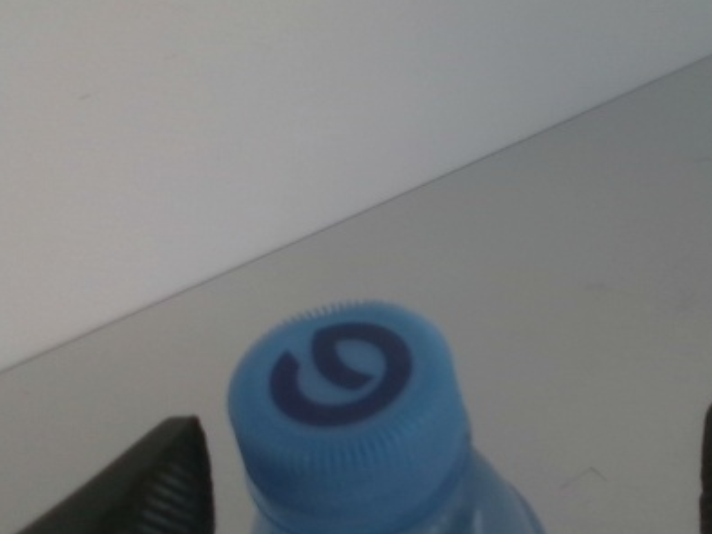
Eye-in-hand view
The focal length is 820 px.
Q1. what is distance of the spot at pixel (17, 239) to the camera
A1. 14.9 in

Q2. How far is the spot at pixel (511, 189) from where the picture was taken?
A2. 18.1 in

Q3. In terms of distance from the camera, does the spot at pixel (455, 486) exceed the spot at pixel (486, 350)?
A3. Nope

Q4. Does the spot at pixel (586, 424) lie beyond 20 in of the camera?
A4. Nope

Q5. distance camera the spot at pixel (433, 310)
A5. 15.1 in

